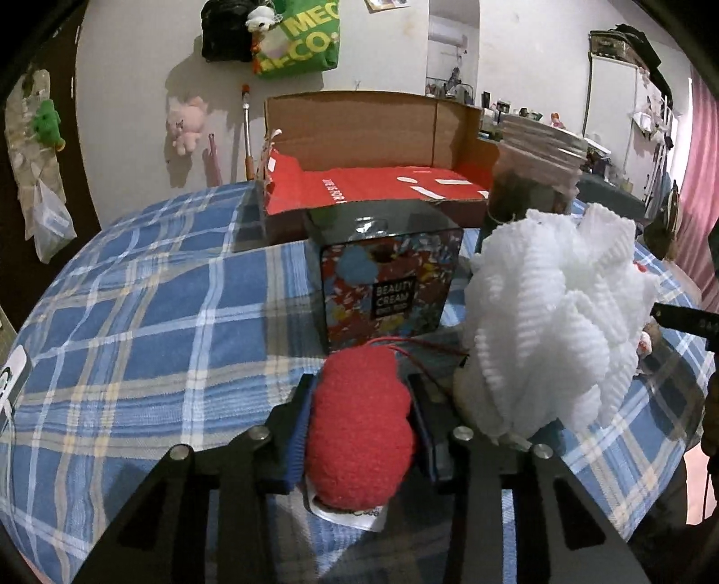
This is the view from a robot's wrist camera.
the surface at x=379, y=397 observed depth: 10 cm
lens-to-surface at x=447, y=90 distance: 289 cm
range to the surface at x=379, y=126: 38 cm
